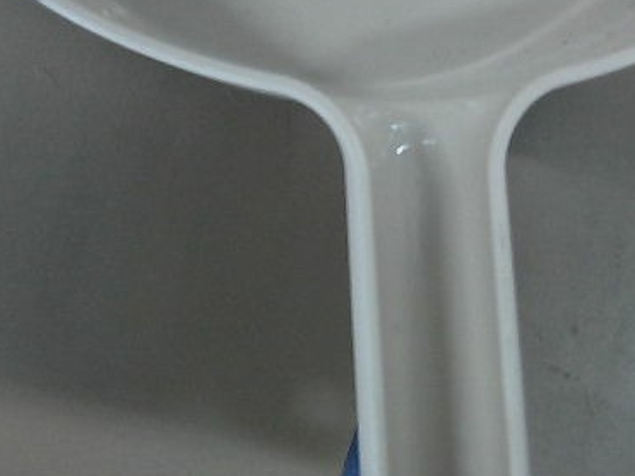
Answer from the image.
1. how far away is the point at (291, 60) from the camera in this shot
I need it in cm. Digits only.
21.2
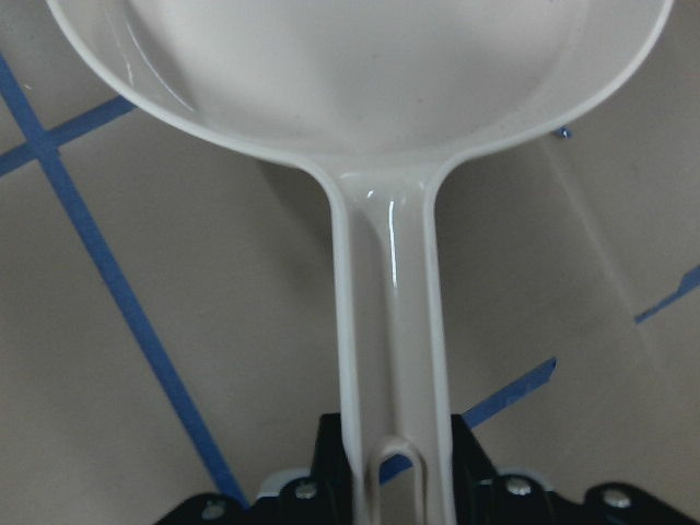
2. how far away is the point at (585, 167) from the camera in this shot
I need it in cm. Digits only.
28.9
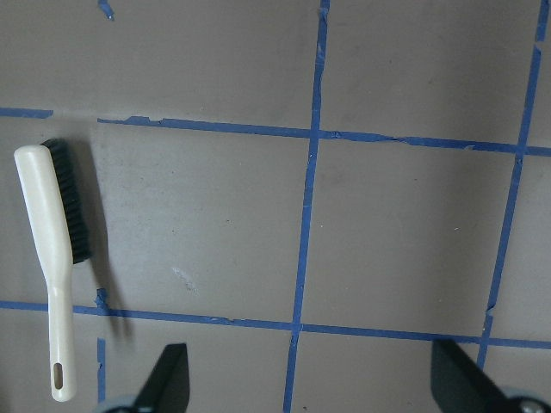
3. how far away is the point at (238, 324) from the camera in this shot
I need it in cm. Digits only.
50.3
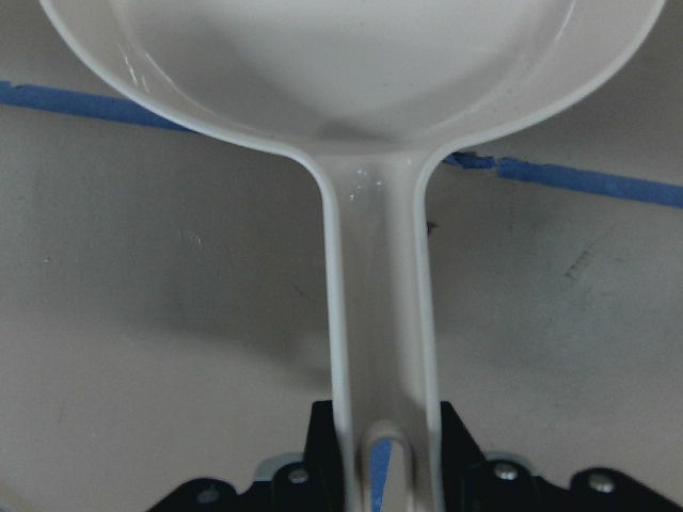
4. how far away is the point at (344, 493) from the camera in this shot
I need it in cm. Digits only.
12.4
